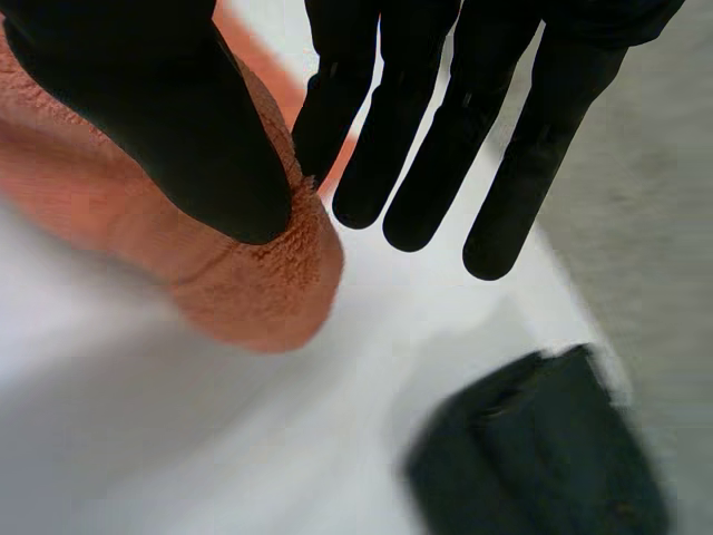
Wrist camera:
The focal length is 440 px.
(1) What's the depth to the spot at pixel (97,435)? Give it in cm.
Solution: 19 centimeters
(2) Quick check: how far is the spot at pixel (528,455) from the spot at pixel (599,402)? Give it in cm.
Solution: 12 centimeters
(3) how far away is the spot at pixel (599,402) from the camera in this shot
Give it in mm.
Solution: 367 millimeters
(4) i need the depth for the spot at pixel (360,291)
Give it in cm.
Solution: 33 centimeters
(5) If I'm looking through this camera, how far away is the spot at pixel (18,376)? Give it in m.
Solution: 0.18 meters
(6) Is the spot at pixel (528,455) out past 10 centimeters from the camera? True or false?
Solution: true
